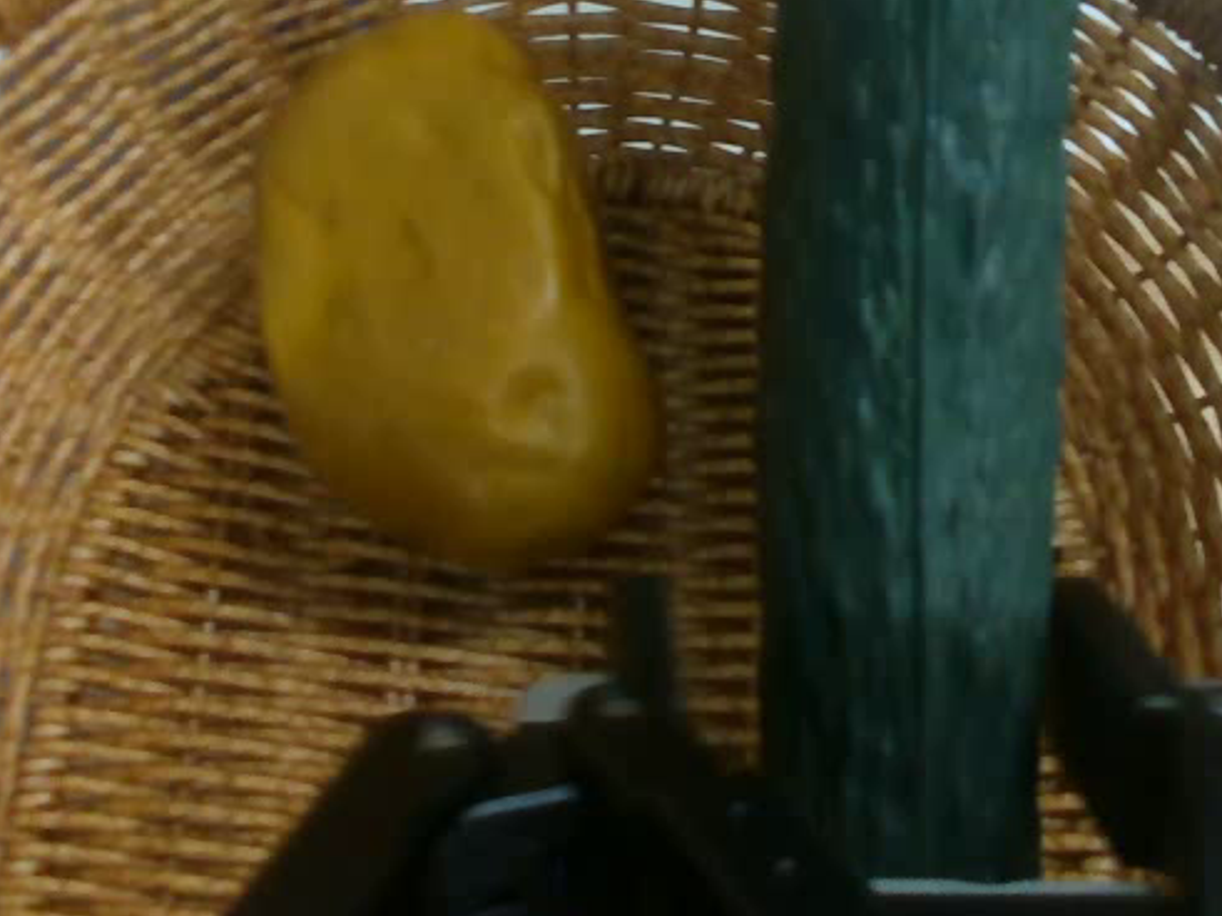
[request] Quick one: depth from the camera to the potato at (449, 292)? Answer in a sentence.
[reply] It's 23.0 centimeters away.
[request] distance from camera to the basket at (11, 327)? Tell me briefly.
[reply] About 26.3 centimeters.
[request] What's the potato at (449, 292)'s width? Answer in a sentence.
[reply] I'd put it at 5.5 centimeters.
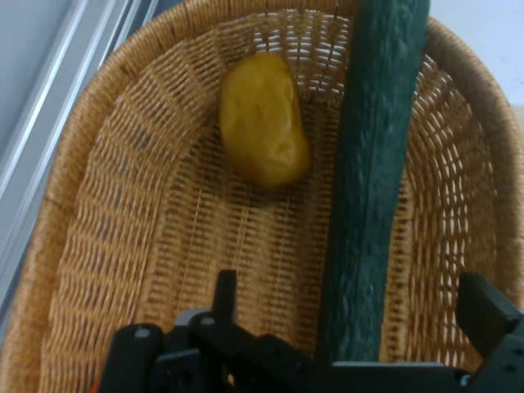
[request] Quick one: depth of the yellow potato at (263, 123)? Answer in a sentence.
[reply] It's 31.4 centimeters away.
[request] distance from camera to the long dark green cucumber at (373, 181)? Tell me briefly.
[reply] About 26.8 centimeters.
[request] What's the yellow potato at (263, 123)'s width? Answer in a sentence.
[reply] I'd put it at 5.4 centimeters.
